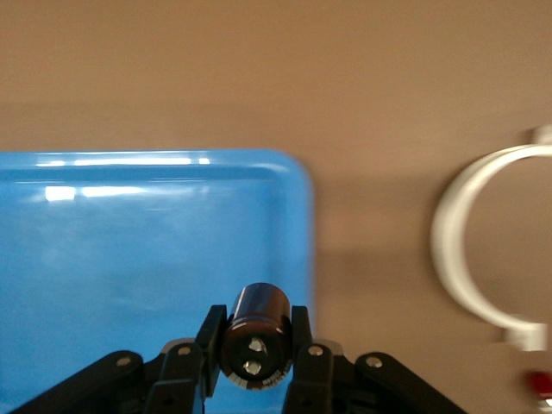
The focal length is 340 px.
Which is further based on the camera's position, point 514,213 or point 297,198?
point 514,213

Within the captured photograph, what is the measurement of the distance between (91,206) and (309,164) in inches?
7.72

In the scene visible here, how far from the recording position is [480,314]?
0.980ft

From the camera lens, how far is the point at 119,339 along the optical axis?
1.001 feet

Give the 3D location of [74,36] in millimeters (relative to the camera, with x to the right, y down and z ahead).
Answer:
(-174, -148, 282)

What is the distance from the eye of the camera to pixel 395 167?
0.299 m

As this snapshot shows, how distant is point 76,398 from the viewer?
0.091m

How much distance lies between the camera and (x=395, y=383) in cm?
9.9

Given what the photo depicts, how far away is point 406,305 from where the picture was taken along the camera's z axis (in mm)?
310

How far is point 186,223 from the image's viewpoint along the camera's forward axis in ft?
0.978

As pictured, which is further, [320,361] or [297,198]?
[297,198]

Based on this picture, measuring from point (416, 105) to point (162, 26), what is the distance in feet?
0.756

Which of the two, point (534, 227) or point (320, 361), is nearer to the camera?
point (320, 361)

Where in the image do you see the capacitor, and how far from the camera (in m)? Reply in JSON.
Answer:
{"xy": [257, 332], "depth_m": 0.125}

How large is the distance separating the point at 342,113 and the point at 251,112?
80mm

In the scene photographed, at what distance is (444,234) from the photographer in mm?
287

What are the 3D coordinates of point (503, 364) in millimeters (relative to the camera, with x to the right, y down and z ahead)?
(215, 147, 318)

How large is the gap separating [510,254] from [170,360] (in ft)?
1.046
